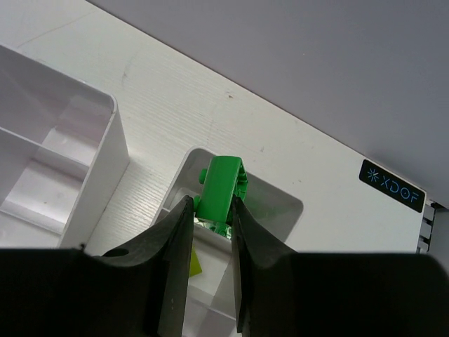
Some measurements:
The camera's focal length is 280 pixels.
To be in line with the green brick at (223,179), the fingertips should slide 0.6 centimeters to the right.
